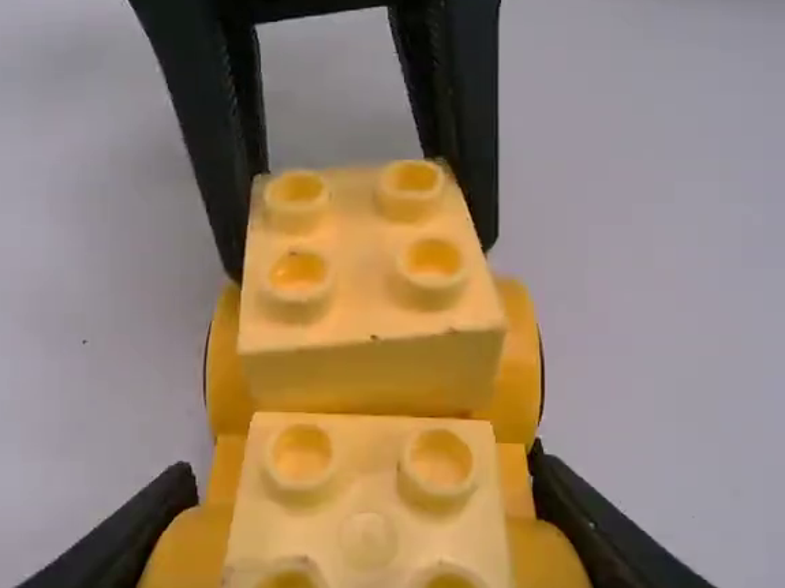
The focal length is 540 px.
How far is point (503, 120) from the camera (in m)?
0.189
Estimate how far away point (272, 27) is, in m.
0.236
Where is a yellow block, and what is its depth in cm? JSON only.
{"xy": [370, 314], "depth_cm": 7.2}
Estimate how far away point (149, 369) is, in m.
0.121
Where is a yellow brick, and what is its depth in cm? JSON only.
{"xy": [367, 516], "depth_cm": 6.2}
